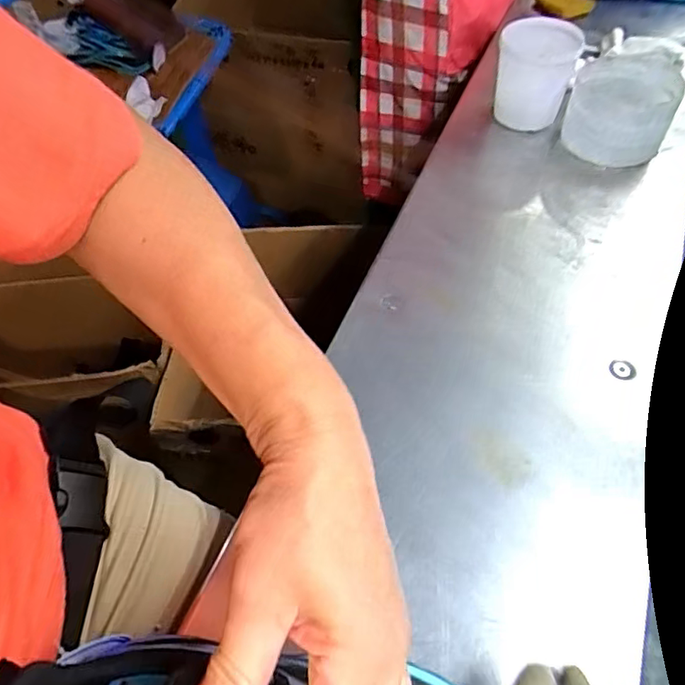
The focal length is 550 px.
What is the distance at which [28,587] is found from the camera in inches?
10.86

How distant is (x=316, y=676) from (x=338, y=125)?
120.2cm

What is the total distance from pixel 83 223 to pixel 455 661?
0.940ft

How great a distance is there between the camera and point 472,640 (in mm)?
297

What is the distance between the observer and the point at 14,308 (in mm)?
1301

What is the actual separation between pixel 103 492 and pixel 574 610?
303 millimetres

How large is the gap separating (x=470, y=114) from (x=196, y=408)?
0.443 metres

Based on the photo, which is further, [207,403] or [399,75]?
[399,75]

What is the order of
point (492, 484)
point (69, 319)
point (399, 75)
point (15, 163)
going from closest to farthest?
point (15, 163)
point (492, 484)
point (399, 75)
point (69, 319)

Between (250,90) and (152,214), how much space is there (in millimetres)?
1159

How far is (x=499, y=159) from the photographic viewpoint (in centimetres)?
54.2

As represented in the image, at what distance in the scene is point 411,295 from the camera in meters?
0.444

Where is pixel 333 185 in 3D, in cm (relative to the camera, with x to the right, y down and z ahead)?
(-2.1, -39.4, 137.7)

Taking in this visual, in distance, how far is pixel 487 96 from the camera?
579 millimetres

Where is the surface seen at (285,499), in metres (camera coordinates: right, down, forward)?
(-0.020, 0.055, 0.191)

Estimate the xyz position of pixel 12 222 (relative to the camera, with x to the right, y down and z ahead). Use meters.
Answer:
(-0.117, -0.042, 0.194)

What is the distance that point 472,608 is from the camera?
0.307m

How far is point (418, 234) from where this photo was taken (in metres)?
0.487

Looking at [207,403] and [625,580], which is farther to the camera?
[207,403]

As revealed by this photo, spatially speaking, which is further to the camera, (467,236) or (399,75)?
(399,75)

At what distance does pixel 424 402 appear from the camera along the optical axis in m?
0.388

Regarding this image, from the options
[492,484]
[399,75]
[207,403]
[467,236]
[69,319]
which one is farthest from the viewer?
[69,319]

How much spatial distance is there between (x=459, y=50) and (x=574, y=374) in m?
0.482
